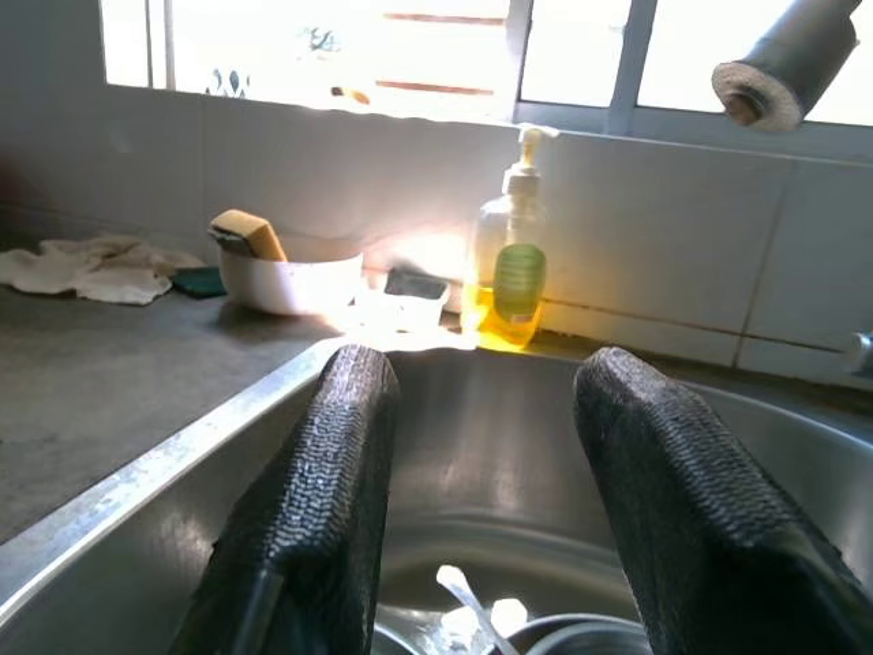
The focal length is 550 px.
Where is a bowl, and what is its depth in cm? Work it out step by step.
Location: (310, 285)
Edge pixels: (221, 276), (360, 276)
Size in pixels = 360 − 221 = 139 px
Real size ≈ 12.6 cm
Depth = focal length × real size ÷ size in pixels = 550 × 12.6 ÷ 139 = 49.9 cm
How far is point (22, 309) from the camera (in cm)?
46.5
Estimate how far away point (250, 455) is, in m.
0.326
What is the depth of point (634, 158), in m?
0.496
